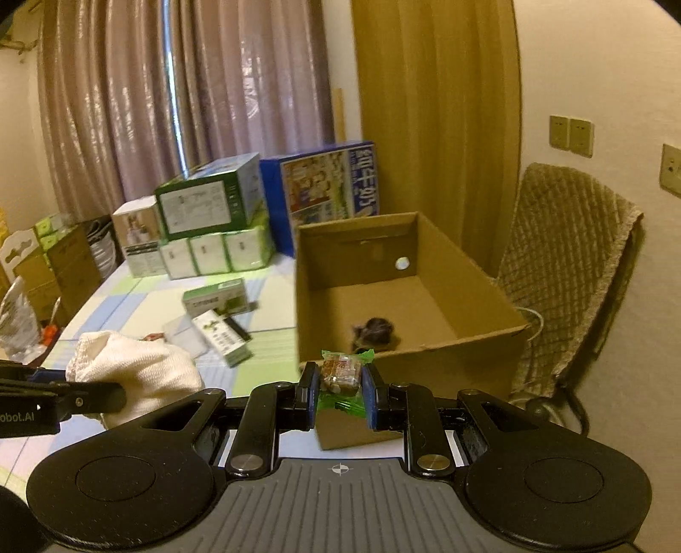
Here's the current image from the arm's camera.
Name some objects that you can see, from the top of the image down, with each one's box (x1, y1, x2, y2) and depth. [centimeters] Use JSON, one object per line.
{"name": "beige curtain", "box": [352, 0, 520, 274], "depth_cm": 70.3}
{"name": "cardboard box", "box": [260, 142, 379, 257], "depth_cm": 71.9}
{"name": "cardboard box", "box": [155, 153, 264, 239], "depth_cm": 61.1}
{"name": "quilted chair cover", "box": [498, 163, 642, 397], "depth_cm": 63.6}
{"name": "cardboard box", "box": [112, 196, 163, 251], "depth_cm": 64.9}
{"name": "green white box", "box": [224, 209, 274, 271], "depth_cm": 67.4}
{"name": "cardboard box", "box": [296, 213, 528, 449], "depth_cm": 45.7}
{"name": "green white box", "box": [160, 239, 198, 279], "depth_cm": 67.7}
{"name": "green white box", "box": [183, 278, 250, 318], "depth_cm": 53.9}
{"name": "green white box", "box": [193, 311, 251, 367], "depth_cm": 45.4}
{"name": "dark brown object", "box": [352, 317, 394, 353], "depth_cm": 43.3}
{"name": "white cloth", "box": [66, 331, 205, 429], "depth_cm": 16.5}

